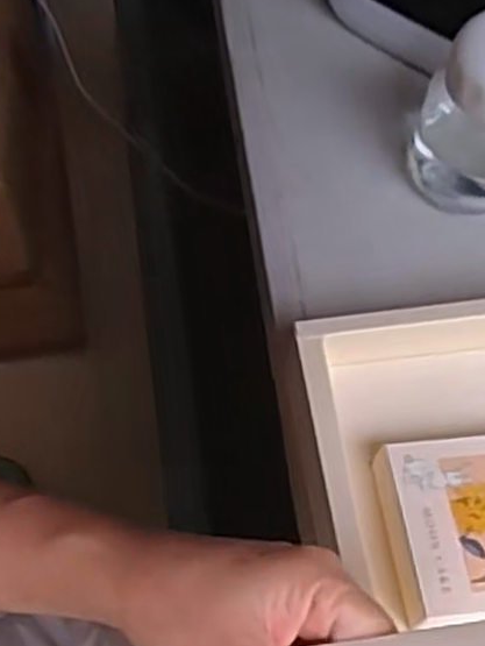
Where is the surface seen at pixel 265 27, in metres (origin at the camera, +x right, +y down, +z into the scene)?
(0.015, -0.208, 0.682)

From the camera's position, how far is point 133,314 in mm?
1458

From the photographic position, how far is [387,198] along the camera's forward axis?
0.589 meters

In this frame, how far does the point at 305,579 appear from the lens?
1.005 ft

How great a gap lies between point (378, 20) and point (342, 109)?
2.71 inches

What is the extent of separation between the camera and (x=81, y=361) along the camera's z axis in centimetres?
148.5

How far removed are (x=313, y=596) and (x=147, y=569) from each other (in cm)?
5.8

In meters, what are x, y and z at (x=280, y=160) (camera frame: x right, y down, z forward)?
(0.023, -0.101, 0.597)

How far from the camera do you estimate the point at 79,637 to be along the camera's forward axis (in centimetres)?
55.2

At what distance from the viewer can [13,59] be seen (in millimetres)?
1249

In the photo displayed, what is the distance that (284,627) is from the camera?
30.7 centimetres

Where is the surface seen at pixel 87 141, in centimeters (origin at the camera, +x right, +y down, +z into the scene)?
(-22.7, -26.0, 135.0)

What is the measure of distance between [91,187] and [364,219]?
2.852 ft

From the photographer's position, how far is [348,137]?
61.1 cm

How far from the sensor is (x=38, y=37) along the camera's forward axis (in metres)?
1.257

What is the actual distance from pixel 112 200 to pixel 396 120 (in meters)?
0.833
